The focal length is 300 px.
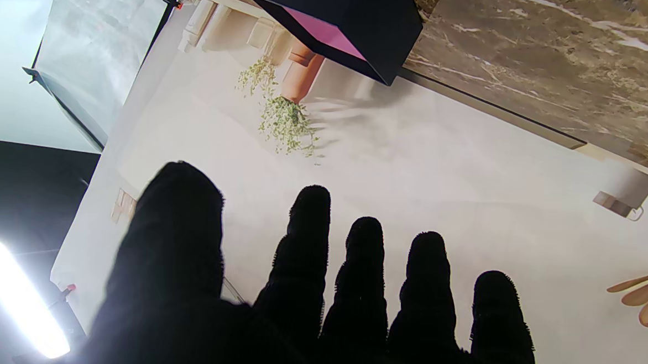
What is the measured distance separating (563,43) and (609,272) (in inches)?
15.24

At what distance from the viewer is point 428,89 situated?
1.914ft

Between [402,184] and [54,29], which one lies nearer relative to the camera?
[402,184]

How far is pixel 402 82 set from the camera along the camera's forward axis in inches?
23.96

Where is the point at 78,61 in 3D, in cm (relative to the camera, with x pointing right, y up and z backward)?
(-146.2, 71.7, -185.0)

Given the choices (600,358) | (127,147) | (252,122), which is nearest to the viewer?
(600,358)

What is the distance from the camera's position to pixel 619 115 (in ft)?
0.921

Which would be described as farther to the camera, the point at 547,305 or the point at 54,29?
the point at 54,29

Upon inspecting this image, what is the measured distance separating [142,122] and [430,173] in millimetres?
965

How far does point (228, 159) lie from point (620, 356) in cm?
86.1

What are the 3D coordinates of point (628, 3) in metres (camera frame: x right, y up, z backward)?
(0.174, 0.102, -0.163)

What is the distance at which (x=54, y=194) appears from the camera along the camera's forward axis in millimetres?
2825

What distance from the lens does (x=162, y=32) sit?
3.572 feet

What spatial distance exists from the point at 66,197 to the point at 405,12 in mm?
3610

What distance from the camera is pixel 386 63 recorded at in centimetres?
31.1

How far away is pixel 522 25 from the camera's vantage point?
23.8 cm

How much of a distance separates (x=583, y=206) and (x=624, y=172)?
2.89 inches

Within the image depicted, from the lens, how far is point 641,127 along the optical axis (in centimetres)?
27.6

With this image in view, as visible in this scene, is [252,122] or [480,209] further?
[252,122]

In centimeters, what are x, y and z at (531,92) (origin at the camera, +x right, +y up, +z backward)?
(24.2, 10.5, -34.4)

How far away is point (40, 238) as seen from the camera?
265.9 centimetres

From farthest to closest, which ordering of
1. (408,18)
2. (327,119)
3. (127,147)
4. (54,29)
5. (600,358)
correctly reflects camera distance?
(54,29)
(127,147)
(327,119)
(600,358)
(408,18)

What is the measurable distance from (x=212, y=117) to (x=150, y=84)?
0.376 meters
